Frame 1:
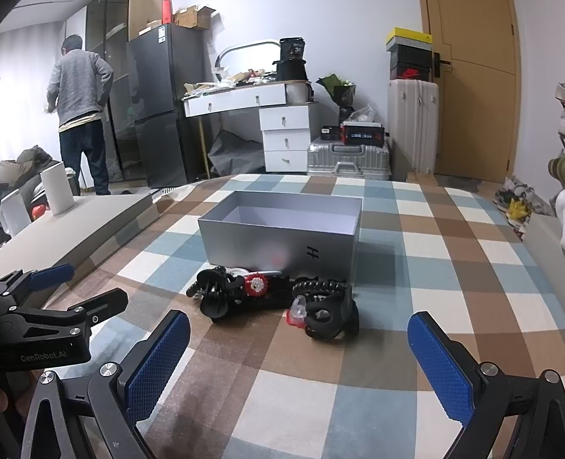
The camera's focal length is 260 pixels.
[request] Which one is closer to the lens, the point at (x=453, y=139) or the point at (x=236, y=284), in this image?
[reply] The point at (x=236, y=284)
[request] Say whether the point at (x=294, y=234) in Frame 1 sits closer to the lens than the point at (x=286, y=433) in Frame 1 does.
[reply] No
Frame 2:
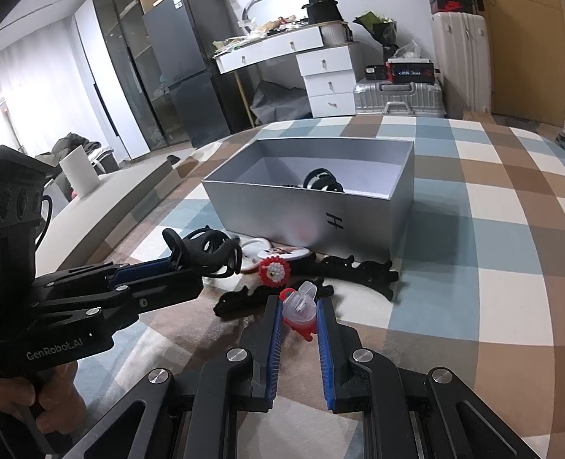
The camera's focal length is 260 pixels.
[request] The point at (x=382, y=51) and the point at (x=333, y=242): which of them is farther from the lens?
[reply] The point at (x=382, y=51)
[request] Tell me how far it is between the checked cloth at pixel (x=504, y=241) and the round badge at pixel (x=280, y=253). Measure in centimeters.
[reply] Approximately 19.5 centimeters
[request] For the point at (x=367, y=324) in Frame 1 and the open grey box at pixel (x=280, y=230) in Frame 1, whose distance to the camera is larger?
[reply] The open grey box at pixel (x=280, y=230) in Frame 1
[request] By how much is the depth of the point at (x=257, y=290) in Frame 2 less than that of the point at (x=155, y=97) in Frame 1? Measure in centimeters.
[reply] 151.7 centimeters
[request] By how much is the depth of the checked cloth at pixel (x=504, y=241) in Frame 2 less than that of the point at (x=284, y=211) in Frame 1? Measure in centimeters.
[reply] 19.5 centimeters
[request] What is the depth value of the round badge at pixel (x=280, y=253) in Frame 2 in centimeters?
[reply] Approximately 20.2 centimeters
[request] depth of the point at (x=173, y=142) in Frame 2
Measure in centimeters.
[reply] Approximately 240.6 centimeters
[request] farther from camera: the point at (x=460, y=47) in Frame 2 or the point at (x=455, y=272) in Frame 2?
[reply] The point at (x=460, y=47) in Frame 2
